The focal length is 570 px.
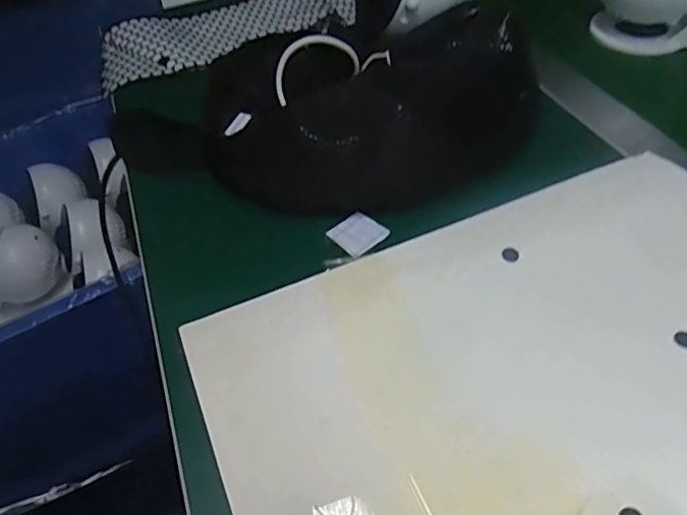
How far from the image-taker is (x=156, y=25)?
22.81 inches

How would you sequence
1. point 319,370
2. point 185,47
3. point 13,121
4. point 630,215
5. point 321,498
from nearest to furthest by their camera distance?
point 630,215 < point 319,370 < point 321,498 < point 185,47 < point 13,121

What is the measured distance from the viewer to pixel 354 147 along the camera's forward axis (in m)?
0.41

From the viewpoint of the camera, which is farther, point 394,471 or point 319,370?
point 394,471

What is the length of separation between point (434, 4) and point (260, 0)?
0.813 feet

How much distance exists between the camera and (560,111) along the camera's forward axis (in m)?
0.44

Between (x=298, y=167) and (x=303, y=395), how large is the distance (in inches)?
6.76

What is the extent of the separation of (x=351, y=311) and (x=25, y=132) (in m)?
0.69

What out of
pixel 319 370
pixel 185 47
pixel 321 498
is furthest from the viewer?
pixel 185 47

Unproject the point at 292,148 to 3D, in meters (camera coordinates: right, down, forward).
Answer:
(-0.037, -0.078, 0.407)

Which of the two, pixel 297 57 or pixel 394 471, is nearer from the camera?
pixel 297 57

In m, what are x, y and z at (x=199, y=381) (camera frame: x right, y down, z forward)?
(-0.101, 0.087, 0.395)

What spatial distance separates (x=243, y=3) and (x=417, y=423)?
0.47 metres

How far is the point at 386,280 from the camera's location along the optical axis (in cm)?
38.0

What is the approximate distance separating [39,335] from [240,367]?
0.31 m

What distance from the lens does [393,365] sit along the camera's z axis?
1.445 ft

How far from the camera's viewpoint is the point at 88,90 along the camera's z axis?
843 millimetres

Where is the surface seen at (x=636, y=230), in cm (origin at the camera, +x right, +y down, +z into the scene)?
(18.4, -1.7, 36.8)

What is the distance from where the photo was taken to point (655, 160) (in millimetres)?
410

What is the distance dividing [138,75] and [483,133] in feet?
1.11

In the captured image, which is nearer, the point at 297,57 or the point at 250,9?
the point at 297,57

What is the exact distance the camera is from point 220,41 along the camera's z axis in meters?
0.58

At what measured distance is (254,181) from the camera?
16.88 inches
